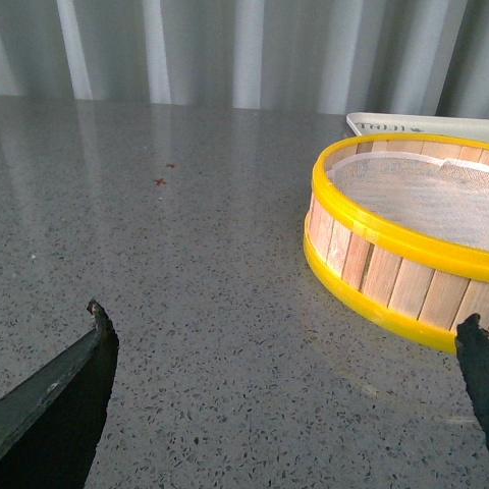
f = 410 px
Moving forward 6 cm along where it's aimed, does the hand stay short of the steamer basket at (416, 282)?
Yes
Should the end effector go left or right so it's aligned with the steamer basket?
With respect to the fingers, the steamer basket is located on the right.
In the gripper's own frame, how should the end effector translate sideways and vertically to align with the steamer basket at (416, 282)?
Aligning the claw with the steamer basket at (416, 282) in gripper coordinates takes 8.5 cm to the right and 5.8 cm down.
